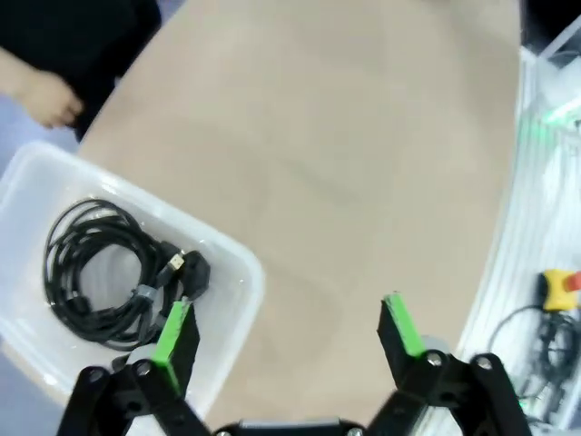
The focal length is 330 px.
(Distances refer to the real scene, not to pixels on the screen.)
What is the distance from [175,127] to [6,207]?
0.814 ft

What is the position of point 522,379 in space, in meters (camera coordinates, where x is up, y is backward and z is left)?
(-0.313, -0.489, -0.468)

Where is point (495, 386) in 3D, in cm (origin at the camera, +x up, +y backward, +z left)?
(-4.9, -7.7, -6.2)

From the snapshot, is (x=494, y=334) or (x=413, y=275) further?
(x=494, y=334)

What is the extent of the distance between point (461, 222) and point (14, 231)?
0.584 metres

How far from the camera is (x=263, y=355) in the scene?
1.197 feet

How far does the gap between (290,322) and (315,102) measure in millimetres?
289

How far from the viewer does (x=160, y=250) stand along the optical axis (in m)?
0.318

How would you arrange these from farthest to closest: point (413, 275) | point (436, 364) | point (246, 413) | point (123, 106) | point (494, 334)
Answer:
point (494, 334) > point (123, 106) > point (413, 275) > point (246, 413) > point (436, 364)

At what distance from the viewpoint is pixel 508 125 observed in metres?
0.439

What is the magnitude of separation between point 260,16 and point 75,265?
1.481ft

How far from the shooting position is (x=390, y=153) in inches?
16.48

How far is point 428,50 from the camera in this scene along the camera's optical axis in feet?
1.499

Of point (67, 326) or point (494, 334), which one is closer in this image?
point (67, 326)

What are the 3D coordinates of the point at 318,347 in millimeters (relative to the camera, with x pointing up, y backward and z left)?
(-146, -369, -34)

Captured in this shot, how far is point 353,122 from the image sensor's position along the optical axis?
0.425 meters

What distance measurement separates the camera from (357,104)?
43.1cm

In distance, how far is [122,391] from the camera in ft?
0.277

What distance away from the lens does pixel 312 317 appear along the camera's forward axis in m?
0.376

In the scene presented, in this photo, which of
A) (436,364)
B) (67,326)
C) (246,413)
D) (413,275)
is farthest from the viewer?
(413,275)

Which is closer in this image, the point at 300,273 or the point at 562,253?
the point at 300,273

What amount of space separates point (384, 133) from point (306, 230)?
0.562 ft

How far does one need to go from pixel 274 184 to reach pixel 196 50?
250mm
